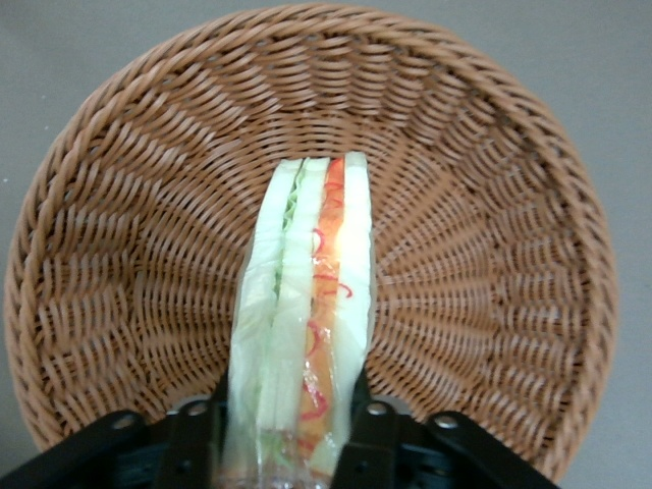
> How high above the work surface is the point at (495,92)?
6.0 centimetres.
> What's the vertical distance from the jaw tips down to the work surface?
8.2 centimetres.
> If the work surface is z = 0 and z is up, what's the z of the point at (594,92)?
0.0 centimetres.
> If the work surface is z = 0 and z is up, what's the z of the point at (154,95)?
5.0 centimetres.
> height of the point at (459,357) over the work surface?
1.6 centimetres.
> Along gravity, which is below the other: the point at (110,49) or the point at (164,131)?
The point at (110,49).
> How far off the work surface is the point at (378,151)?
1.6 centimetres.
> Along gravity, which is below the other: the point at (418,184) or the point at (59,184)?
The point at (418,184).
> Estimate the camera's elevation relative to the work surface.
24.2 centimetres.
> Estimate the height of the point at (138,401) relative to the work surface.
1.9 centimetres.
